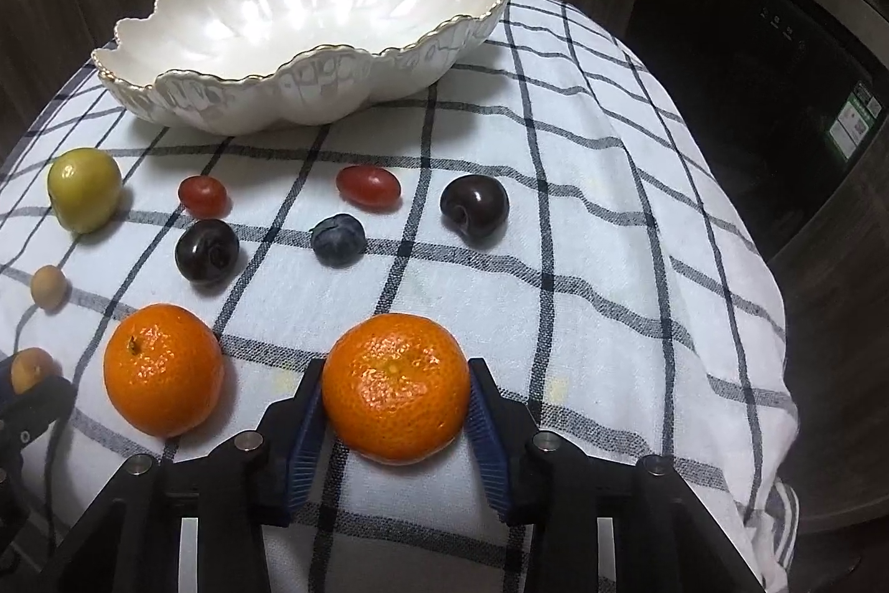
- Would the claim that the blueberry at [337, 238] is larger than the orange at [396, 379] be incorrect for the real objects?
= yes
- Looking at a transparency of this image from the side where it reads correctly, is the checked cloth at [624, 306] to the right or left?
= right
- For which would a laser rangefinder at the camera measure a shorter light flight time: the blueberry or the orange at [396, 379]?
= the orange
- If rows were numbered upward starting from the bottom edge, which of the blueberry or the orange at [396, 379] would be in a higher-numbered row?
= the blueberry
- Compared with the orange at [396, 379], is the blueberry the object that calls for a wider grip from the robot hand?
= no
